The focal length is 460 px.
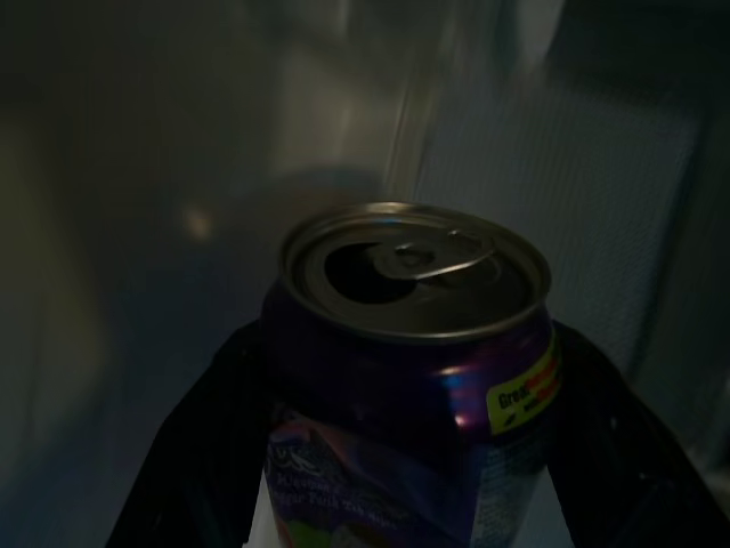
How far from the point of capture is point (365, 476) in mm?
73

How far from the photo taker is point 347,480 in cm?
7.5

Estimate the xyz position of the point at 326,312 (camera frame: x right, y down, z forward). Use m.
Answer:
(-0.006, 0.006, 0.070)

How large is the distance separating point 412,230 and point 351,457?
4.6cm

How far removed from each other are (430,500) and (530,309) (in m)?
0.034

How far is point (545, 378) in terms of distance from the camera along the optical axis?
0.236 feet

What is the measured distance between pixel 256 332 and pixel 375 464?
30mm

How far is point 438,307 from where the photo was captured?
0.239ft

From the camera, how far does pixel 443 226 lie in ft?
0.313

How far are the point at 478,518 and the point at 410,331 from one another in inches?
1.30

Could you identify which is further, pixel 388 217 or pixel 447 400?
pixel 388 217

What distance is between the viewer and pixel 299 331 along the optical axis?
0.243ft

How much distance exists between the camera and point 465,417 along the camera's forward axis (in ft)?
0.214

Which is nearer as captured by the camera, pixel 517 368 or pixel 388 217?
pixel 517 368

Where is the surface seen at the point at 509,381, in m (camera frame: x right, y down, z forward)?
(0.021, 0.016, 0.068)

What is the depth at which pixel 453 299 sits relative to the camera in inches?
2.96

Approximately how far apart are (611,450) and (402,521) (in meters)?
0.035

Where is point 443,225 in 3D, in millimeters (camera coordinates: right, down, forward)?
(16, -10, 96)

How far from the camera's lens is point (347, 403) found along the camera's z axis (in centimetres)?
6.9

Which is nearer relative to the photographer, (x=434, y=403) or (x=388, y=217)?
(x=434, y=403)

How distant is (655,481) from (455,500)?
0.093ft
